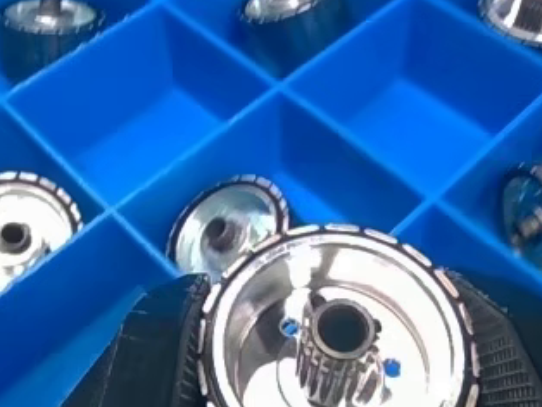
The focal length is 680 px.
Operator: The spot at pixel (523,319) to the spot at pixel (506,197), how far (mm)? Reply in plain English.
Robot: From the spot at pixel (523,319) to the spot at pixel (506,197) it is 108 millimeters.
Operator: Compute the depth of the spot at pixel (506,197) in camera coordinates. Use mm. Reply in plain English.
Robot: Looking through the camera, the spot at pixel (506,197) is about 183 millimeters away.
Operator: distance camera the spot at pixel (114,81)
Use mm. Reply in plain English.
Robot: The distance between the lens and the spot at pixel (114,81) is 201 millimeters.
